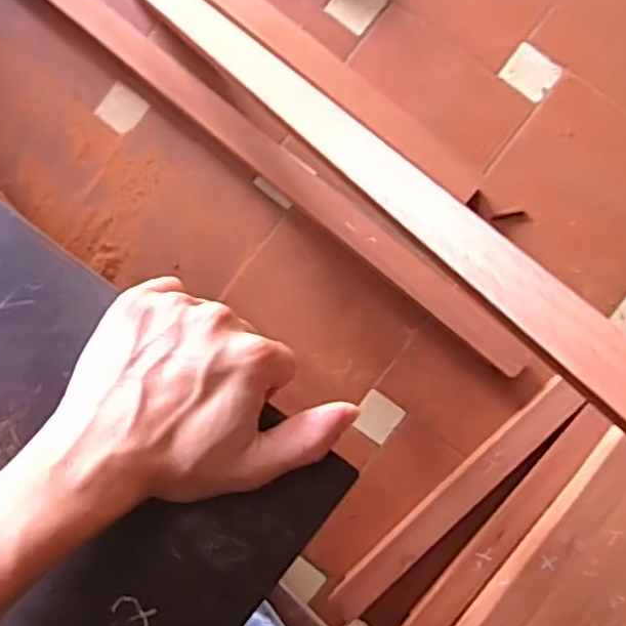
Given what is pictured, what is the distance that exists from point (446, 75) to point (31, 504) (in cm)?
107.8

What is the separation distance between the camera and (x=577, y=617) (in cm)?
104.0

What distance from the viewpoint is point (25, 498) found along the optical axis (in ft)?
0.922

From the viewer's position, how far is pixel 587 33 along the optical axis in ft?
4.009

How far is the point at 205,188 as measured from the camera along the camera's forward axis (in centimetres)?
119.3

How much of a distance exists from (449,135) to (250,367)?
37.00 inches

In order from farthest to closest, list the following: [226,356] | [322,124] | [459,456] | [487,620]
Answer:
[459,456] > [487,620] > [322,124] > [226,356]

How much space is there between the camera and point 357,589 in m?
1.109

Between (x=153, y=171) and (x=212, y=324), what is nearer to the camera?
(x=212, y=324)

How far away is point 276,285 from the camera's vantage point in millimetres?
1180

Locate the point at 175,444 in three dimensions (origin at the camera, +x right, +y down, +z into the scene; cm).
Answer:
(-6.3, 6.0, 30.1)

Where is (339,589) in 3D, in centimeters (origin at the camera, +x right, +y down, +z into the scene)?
(4.2, 46.3, 110.9)

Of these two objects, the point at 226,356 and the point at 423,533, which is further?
the point at 423,533

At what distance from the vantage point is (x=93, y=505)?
28.6cm

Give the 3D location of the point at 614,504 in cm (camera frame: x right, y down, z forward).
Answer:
(43.9, 28.8, 104.6)

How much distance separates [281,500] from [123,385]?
0.099 meters

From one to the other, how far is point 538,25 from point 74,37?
0.775 m

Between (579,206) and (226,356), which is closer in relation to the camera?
(226,356)

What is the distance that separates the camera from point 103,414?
0.989 ft

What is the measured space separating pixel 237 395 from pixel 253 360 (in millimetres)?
18

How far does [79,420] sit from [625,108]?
114.7 cm

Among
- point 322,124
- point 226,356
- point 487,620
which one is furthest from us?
point 487,620

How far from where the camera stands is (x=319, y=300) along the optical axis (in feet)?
3.863
